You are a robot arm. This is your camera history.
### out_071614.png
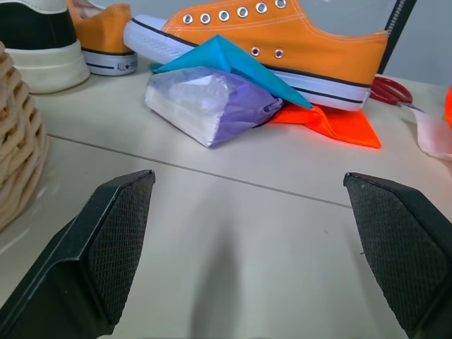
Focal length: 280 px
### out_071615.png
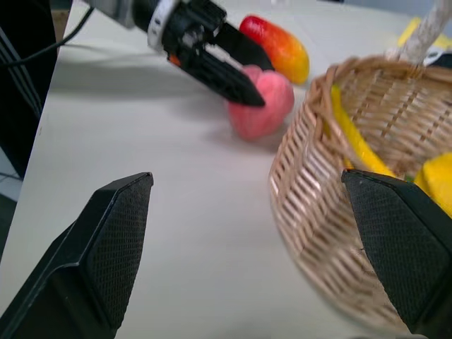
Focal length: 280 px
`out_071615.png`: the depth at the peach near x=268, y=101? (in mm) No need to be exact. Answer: 257
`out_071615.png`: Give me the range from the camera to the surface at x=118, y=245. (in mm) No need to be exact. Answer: 71
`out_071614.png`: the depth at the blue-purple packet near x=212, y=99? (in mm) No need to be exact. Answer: 241
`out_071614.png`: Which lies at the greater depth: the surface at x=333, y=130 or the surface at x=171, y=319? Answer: surface at x=333, y=130
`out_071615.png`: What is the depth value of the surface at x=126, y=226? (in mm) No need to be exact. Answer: 77
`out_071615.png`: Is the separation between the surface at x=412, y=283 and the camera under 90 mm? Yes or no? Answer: yes
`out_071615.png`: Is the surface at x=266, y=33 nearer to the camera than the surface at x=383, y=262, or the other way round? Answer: surface at x=383, y=262
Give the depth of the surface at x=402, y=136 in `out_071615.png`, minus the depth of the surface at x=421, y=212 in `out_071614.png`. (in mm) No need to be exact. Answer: 226
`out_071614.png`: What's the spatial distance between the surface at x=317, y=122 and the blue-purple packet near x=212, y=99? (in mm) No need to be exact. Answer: 121
